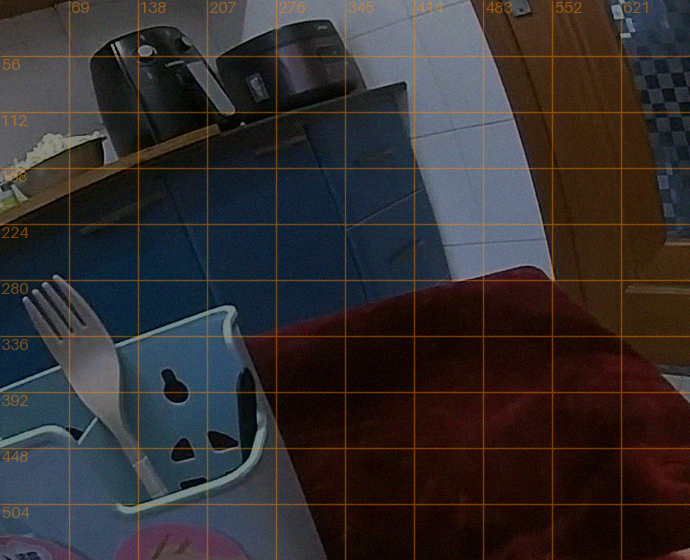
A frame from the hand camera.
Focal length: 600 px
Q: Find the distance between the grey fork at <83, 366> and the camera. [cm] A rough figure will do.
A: 21
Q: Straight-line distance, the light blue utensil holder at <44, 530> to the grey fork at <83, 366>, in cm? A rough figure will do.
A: 7
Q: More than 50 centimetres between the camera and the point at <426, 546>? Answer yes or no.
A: No.
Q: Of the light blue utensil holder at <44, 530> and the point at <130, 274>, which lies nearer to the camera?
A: light blue utensil holder at <44, 530>
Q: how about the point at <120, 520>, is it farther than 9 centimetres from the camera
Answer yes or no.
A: Yes.
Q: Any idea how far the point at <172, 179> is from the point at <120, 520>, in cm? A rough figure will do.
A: 81
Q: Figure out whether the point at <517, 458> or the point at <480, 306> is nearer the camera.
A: point at <517, 458>
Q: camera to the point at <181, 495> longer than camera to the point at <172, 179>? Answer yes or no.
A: No.
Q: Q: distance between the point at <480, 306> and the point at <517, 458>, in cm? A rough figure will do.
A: 18
